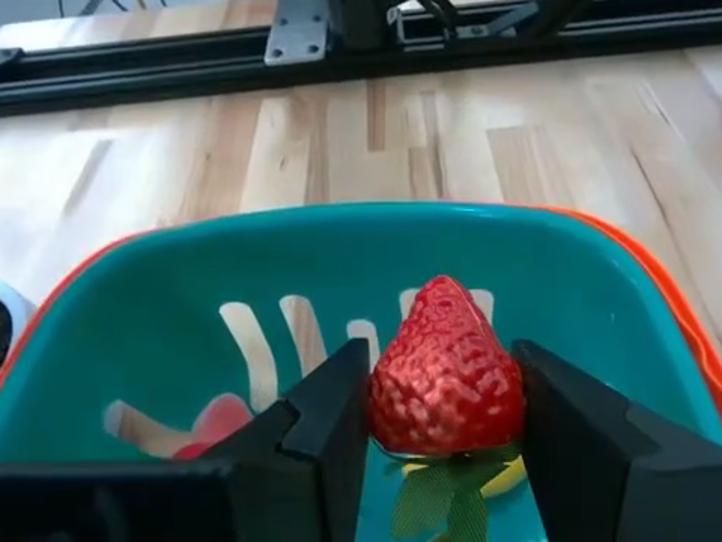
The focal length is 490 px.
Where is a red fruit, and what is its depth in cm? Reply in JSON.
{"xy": [444, 378], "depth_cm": 8.7}
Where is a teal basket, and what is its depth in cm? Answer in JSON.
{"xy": [130, 341], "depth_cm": 19.9}
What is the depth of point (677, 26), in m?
0.394
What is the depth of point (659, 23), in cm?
39.8
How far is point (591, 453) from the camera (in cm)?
6.7
